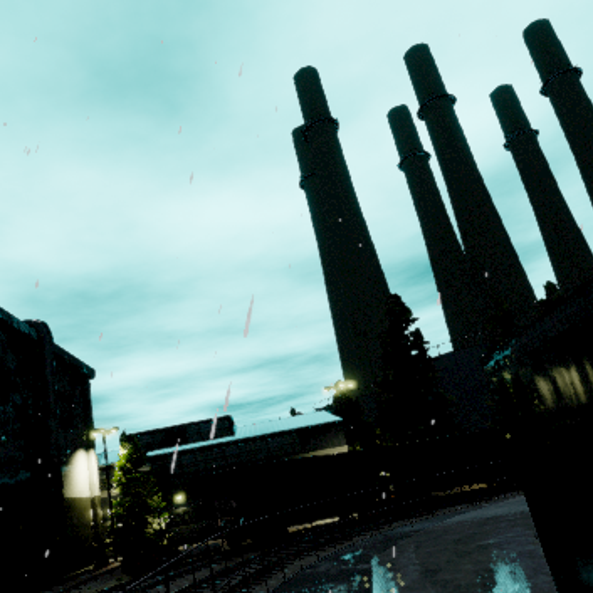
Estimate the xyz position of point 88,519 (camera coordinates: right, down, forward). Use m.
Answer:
(-16.32, 17.58, 39.50)

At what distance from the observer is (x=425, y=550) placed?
59.6ft

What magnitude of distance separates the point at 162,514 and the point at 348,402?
92.3 ft

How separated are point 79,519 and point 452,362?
130 ft

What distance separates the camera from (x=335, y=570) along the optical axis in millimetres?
18219

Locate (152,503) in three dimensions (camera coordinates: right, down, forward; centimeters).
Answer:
(-1191, 1702, 4200)

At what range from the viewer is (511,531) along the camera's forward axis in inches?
752

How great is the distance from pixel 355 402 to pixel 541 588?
172 ft

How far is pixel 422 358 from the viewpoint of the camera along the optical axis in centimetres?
5490

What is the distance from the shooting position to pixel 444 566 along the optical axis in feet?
48.3

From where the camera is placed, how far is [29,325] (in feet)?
112

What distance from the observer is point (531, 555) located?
568 inches

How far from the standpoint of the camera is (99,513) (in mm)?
41026

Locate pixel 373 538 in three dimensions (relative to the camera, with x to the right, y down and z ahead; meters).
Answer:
(3.48, 11.55, 25.58)

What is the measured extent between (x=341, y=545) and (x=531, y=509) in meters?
20.5

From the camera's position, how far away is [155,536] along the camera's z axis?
4158cm
